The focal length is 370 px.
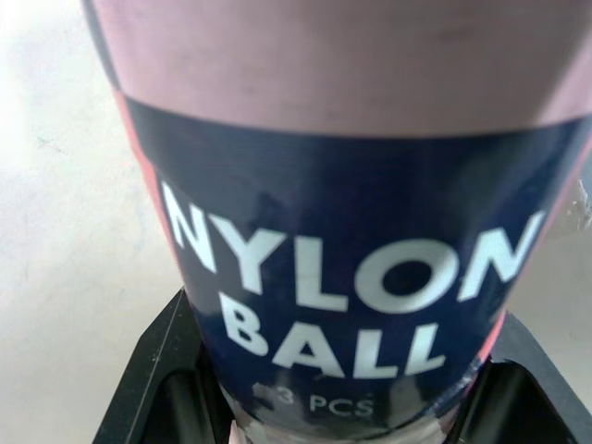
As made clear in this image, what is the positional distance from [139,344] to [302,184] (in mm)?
46

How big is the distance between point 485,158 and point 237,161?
1.14 inches

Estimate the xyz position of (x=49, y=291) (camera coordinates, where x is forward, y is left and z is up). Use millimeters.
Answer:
(127, 87, -25)

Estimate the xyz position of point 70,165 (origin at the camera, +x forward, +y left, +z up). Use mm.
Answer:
(138, 86, 22)

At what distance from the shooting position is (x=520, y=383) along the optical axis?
6.0cm

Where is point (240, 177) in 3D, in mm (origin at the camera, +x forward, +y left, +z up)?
(44, 7, 5)

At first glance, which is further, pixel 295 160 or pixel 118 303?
pixel 118 303

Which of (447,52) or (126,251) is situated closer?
(447,52)

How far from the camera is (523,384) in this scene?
0.197ft

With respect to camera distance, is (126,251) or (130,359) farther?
(126,251)

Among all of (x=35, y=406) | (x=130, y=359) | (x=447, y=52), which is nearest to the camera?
(x=447, y=52)

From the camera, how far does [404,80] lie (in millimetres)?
37

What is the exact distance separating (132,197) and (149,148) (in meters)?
0.092

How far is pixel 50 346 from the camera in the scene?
123mm

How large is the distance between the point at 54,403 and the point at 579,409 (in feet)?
0.465

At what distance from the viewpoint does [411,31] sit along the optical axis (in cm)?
3.5

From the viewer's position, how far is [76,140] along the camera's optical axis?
0.461 feet

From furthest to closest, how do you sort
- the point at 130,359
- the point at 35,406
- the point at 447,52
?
the point at 35,406 → the point at 130,359 → the point at 447,52

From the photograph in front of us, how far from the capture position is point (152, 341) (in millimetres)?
66

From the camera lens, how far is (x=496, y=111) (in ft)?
0.128

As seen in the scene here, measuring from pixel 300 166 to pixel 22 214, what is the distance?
138mm

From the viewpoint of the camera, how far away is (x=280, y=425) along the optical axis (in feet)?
0.200

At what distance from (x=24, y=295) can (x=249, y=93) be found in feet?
0.435
